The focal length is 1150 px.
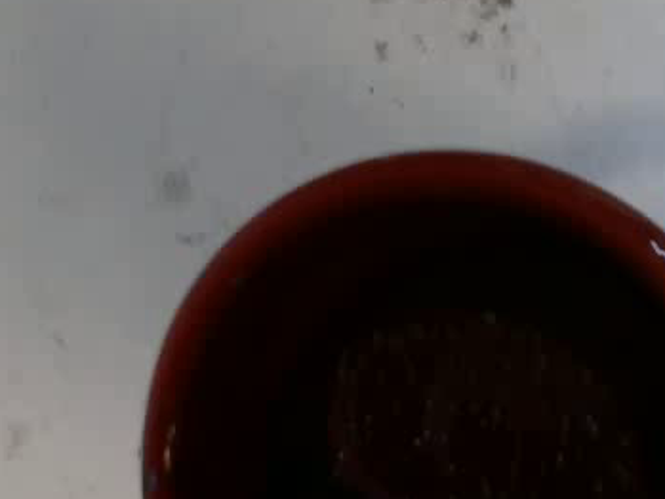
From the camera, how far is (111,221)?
0.296 metres

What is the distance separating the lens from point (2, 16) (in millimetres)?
310

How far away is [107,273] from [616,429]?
13.3 centimetres

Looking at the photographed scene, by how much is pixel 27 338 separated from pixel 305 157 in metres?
0.087

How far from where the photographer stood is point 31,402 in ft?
0.981

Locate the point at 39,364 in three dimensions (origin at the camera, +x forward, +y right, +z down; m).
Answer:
(0.299, -0.076, 0.030)

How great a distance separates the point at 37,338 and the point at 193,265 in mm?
46

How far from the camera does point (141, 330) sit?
0.292m

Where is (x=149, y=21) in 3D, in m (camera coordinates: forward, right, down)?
(0.298, -0.047, -0.058)

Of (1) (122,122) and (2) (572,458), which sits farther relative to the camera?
(1) (122,122)

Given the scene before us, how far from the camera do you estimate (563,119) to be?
26.7 cm

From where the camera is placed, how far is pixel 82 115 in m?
0.301

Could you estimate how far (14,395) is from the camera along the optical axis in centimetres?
30.1

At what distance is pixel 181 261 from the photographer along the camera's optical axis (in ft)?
0.953

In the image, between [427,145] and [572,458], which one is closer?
[572,458]

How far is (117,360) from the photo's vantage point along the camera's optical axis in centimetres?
29.3

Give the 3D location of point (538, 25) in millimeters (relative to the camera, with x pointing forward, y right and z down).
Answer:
(271, 48, -52)

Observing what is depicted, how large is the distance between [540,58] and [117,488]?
5.85 inches

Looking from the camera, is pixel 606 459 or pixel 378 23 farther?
pixel 378 23

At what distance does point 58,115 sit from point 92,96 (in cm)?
1.1
